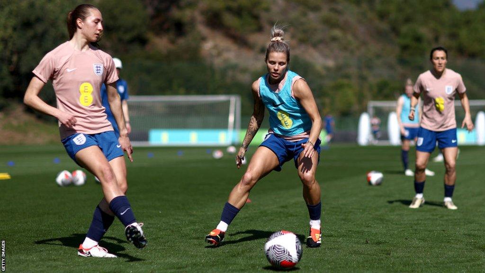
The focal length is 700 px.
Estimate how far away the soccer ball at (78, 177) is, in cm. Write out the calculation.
Opposite edges: (79, 169), (79, 186)
True size ≈ 32.7 cm
Apparent size = 186 - 169 = 17 px
Distance = focal length × true size / apparent size = 700 × 32.7 / 17 = 1346.5 cm
